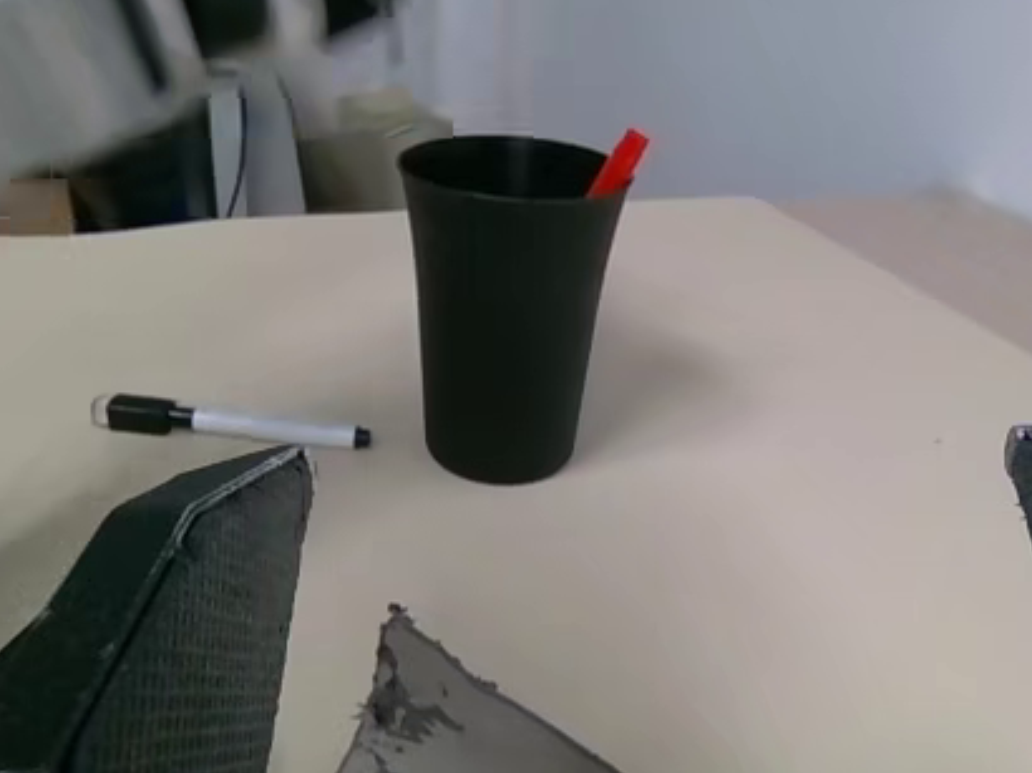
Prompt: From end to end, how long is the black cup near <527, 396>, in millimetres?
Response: approx. 131 millimetres

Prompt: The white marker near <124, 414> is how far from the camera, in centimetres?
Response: approx. 38.1 centimetres

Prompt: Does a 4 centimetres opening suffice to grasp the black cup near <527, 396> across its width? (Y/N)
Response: N

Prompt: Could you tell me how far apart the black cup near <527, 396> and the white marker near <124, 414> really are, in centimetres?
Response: approx. 15.7 centimetres

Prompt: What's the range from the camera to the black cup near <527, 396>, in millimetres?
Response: approx. 361 millimetres

